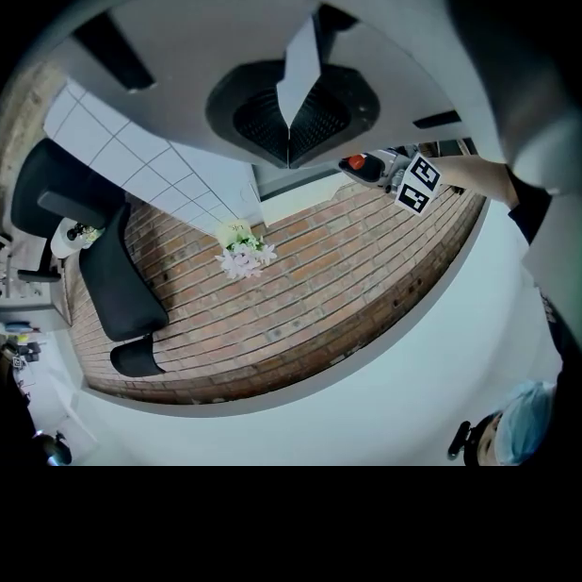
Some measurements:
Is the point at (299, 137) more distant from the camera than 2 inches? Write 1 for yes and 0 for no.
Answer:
1
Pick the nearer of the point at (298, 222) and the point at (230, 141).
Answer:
I'd say the point at (230, 141).
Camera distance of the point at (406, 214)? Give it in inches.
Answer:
It's roughly 26.2 inches from the lens.
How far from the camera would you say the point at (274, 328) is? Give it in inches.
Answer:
The point at (274, 328) sits about 20.0 inches away.
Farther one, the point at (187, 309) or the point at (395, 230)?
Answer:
It would be the point at (395, 230).
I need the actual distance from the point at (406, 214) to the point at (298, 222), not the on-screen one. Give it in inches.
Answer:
Somewhere around 24.3 inches.
